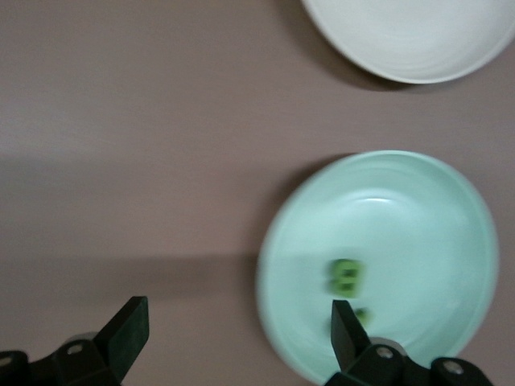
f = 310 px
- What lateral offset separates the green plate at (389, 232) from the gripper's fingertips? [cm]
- right 12.0 centimeters
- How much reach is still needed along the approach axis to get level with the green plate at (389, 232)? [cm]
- 10.4 centimeters
